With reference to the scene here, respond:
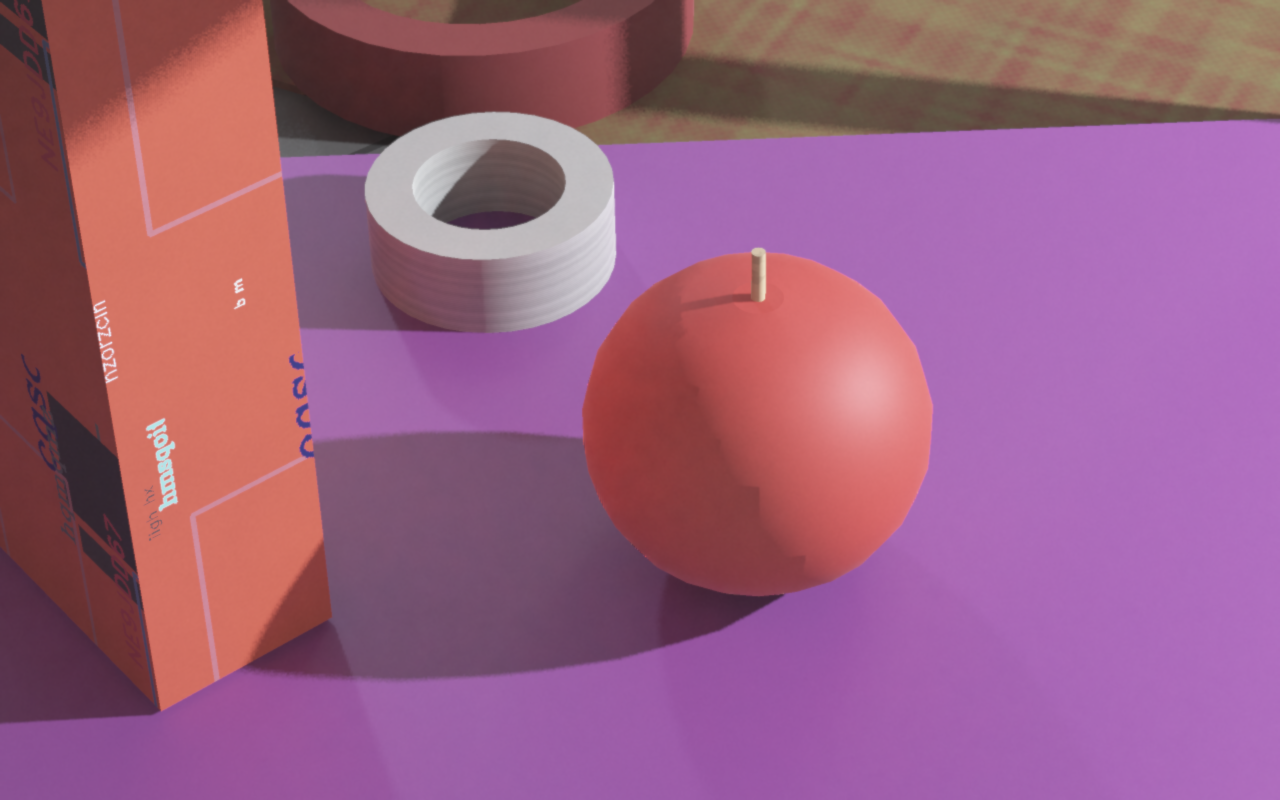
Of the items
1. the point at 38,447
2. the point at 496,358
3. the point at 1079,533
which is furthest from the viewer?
the point at 496,358

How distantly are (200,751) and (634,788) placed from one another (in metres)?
0.078

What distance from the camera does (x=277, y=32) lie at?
2.393ft

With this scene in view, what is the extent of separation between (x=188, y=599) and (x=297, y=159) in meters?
0.166

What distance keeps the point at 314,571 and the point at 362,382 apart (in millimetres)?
72

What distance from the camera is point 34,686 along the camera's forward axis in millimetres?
561

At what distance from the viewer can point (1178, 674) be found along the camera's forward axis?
21.98 inches

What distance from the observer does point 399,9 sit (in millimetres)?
752

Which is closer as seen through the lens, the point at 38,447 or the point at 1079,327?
the point at 38,447

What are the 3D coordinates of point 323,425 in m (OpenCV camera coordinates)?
(-0.063, 0.005, 0.615)

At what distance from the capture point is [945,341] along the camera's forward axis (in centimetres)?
63.2

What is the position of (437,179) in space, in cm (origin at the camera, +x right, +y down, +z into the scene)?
(-4.3, -4.7, 65.7)

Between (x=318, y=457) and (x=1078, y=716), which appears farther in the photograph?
(x=318, y=457)

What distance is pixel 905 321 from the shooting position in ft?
2.091

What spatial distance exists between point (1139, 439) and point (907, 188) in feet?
0.306

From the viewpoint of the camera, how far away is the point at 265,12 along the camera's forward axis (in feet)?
2.468

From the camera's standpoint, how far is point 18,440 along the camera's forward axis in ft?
1.814

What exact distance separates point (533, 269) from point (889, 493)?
0.367ft

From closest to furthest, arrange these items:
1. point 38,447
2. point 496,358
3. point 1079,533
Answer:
point 38,447
point 1079,533
point 496,358

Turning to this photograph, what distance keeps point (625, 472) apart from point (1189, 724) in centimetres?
11.0

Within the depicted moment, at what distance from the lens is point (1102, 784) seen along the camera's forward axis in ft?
1.766

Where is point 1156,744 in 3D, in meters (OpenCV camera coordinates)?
(0.091, 0.061, 0.545)
